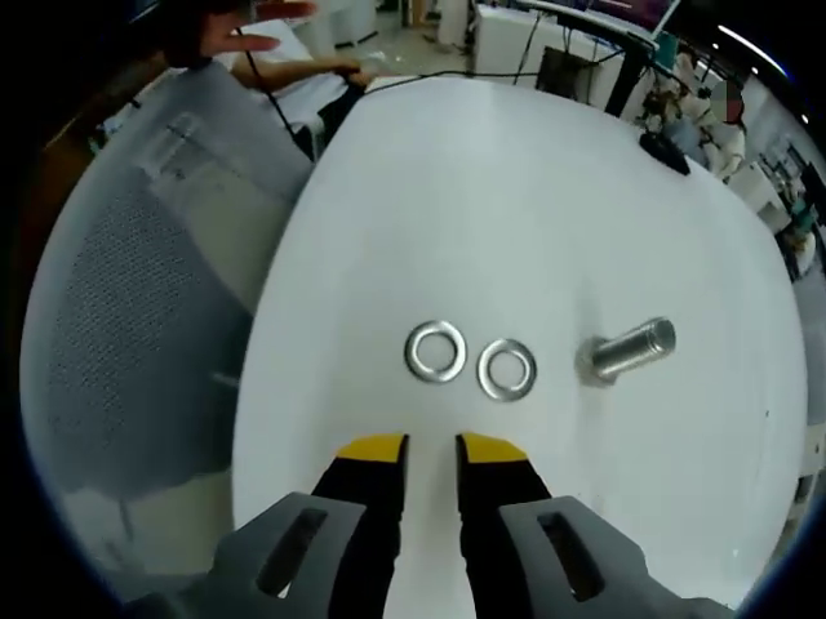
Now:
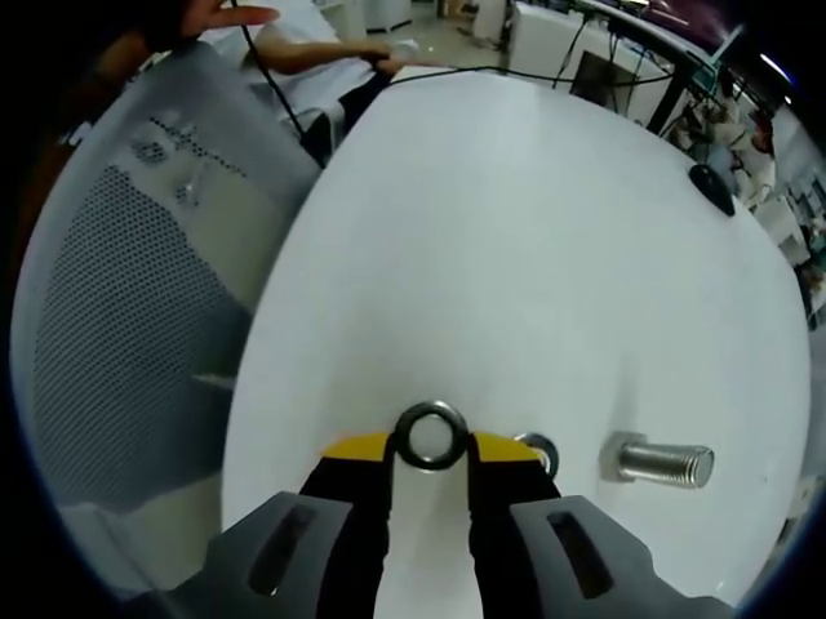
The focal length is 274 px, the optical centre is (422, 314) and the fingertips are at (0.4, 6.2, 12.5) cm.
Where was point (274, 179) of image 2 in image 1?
[276, 180]
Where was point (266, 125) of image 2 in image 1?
[270, 132]
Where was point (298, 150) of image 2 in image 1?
[295, 154]
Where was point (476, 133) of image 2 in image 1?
[443, 128]
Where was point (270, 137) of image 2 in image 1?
[272, 143]
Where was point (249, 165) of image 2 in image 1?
[253, 171]
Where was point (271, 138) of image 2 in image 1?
[273, 144]
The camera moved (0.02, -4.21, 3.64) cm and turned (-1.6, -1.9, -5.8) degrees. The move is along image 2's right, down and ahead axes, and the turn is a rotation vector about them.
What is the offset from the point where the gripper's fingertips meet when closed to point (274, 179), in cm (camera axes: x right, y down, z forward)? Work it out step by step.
Same point in image 1: (276, 180)
Lens distortion: significant, but it mostly cancels in the depth
With the camera's turn undone = (276, 180) rotated by (1.6, 1.9, 5.8) degrees = (300, 159)
Disparity in x = 300 − 274 = 26 px
Pixels from centre = 300 − 422 = -122 px
Depth = (focal length × move right − pixels from centre × move ahead) ÷ disparity = (274 × 0.02 − (-122) × 3.64) ÷ 26 = (5.48 − (-444.08)) ÷ 26 = 449.56 ÷ 26 = 17.3 cm
Right of the camera ≈ -11.6 cm
Down from the camera ≈ -10.6 cm
Offset = (right, down, depth) − fingertips = (-11.6, -10.6, 17.3) − (0.4, 6.2, 12.5) = (-12.0, -16.8, 4.8) cm
Is that point where the fingertips would close? no
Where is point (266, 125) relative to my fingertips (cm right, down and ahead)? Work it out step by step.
Same point in image 1: (270, 132)
Lens distortion: significant, but it mostly cancels in the depth
With the camera's turn undone = (270, 132) rotated by (1.6, 1.9, 5.8) degrees = (298, 110)
Disparity in x = 298 − 266 = 32 px
Pixels from centre = 298 − 422 = -124 px
Depth = (focal length × move right − pixels from centre × move ahead) ÷ disparity = (274 × 0.02 − (-124) × 3.64) ÷ 32 = (5.48 − (-451.36)) ÷ 32 = 456.84 ÷ 32 = 14.3 cm
Right of the camera ≈ -11.7 cm
Down from the camera ≈ -14.2 cm
Offset = (right, down, depth) − fingertips = (-11.7, -14.2, 14.3) − (0.4, 6.2, 12.5) = (-12.1, -20.4, 1.8) cm
Is that point where the fingertips would close? no
